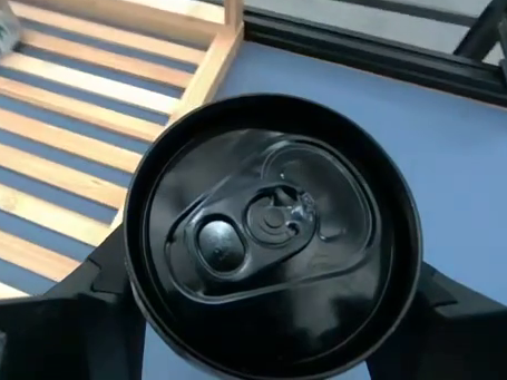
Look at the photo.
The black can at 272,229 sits 38mm from the gripper's fingertips.
